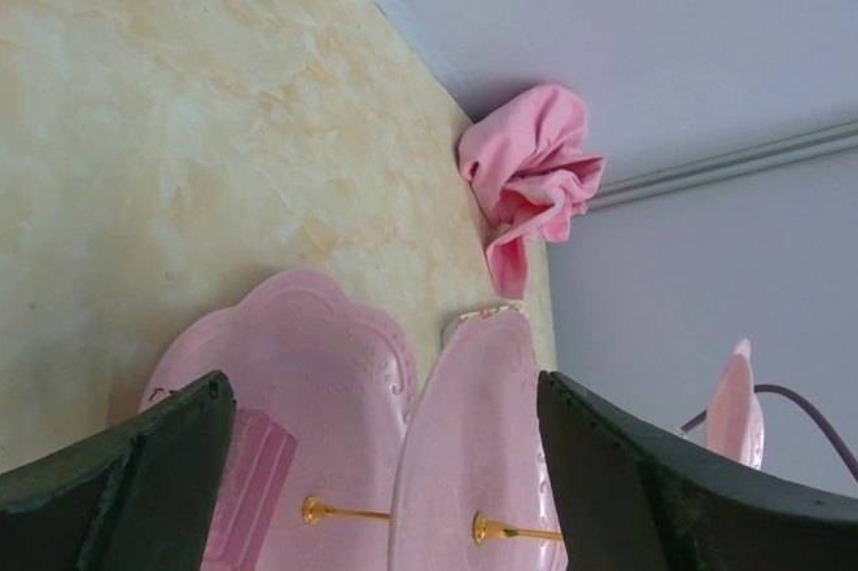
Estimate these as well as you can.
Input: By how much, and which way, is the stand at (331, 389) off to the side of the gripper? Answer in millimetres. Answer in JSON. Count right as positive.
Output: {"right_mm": -32}
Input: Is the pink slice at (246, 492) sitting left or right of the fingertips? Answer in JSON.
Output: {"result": "left"}
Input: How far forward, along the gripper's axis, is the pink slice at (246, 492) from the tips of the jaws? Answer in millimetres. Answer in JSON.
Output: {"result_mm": 13}
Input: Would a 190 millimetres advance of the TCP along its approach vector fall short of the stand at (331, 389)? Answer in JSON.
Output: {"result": false}
